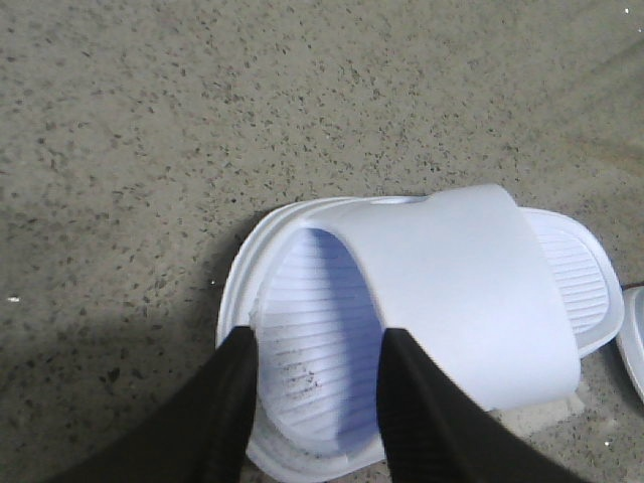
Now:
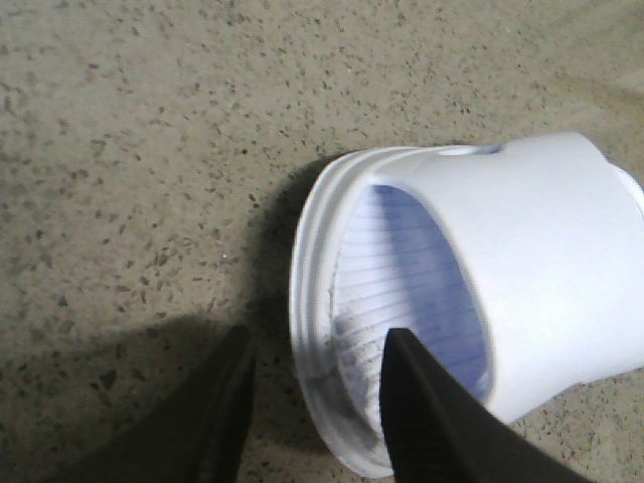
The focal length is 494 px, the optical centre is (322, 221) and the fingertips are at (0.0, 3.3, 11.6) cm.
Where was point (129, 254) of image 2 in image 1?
[135, 278]
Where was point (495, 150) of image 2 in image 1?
[423, 200]
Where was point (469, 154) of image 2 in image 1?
[400, 203]
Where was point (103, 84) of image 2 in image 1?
[124, 149]
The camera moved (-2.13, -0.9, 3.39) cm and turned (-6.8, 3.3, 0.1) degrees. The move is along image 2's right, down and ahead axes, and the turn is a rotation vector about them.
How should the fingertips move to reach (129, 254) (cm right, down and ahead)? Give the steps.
Same point in image 1: (135, 278)
Lens distortion: small
With the camera's turn undone = (135, 278) rotated by (6.8, -3.3, -0.1) degrees = (103, 220)
Disparity in y = 220 - 254 = -34 px
Pixels from centre = 220 - 221 = -1 px
Depth = (focal length · move down - pixels from centre · move ahead) / disparity = (494 · (-0.9) - (-1) · 3.39) / (-34) = (-444.6 - (-3.39)) / (-34) = -441.21 / (-34) = 13.0 cm
Right of the camera = (x - centre x) · depth / focal length = (129 - 322) · 13.0 / 494 = -5.1 cm
Down from the camera = (y - centre y) · depth / focal length = (254 - 221) · 13.0 / 494 = 0.9 cm
From the fingertips = (right, down, depth) - fingertips = (-5.1, 0.9, 13.0) - (0.0, 3.3, 11.6) = (-5.1, -2.4, 1.4) cm
Between the fingers? no
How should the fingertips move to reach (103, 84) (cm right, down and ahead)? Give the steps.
Same point in image 1: (124, 149)
Lens distortion: small
With the camera's turn undone = (124, 149) rotated by (6.8, -3.3, -0.1) degrees = (84, 85)
Disparity in x = 84 - 103 = -19 px
Pixels from centre = 84 - 322 = -238 px
Depth = (focal length · move right - pixels from centre · move ahead) / disparity = (494 · (-2.13) - (-238) · 3.39) / (-19) = (-1052.22 - (-806.82)) / (-19) = -245.4 / (-19) = 12.9 cm
Right of the camera = (x - centre x) · depth / focal length = (103 - 322) · 12.9 / 494 = -5.7 cm
Down from the camera = (y - centre y) · depth / focal length = (84 - 221) · 12.9 / 494 = -3.6 cm
From the fingertips = (right, down, depth) - fingertips = (-5.7, -3.6, 12.9) - (0.0, 3.3, 11.6) = (-5.7, -6.9, 1.3) cm
Between the fingers? no
